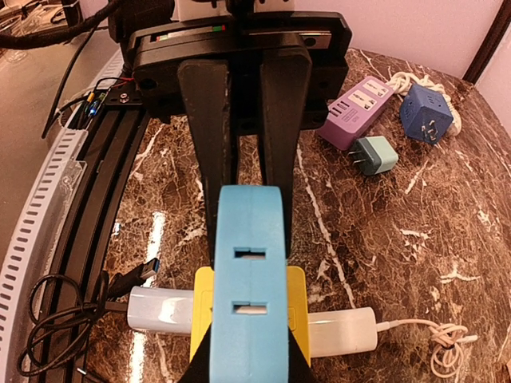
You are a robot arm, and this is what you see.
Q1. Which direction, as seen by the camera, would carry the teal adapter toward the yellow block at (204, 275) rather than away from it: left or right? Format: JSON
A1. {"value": "left"}

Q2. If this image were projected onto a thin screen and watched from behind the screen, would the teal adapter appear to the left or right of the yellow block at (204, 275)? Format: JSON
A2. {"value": "left"}

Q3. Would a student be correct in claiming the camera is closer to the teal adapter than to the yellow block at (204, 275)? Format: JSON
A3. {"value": "no"}

